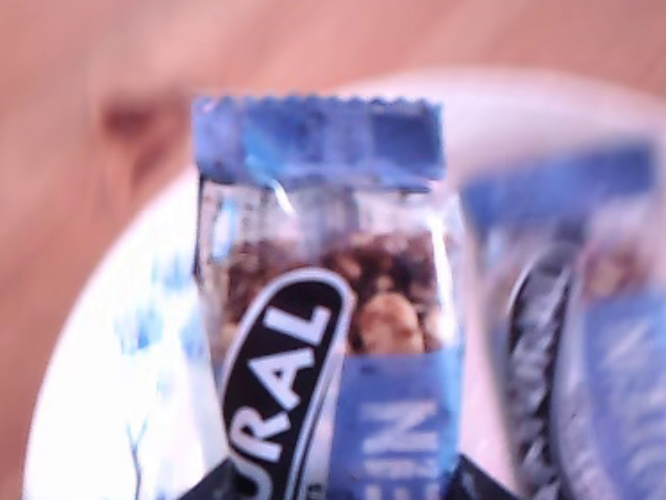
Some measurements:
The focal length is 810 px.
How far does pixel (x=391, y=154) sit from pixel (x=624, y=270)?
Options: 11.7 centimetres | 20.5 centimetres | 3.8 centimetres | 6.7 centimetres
11.7 centimetres
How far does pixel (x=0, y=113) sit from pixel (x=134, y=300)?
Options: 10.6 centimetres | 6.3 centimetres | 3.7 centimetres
10.6 centimetres
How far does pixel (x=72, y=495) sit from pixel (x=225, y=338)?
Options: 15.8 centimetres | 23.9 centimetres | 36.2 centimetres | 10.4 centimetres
10.4 centimetres
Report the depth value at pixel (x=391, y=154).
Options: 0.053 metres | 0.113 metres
0.113 metres
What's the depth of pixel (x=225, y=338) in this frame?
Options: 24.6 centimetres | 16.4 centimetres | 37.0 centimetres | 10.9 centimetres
10.9 centimetres
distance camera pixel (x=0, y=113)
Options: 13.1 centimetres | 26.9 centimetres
26.9 centimetres
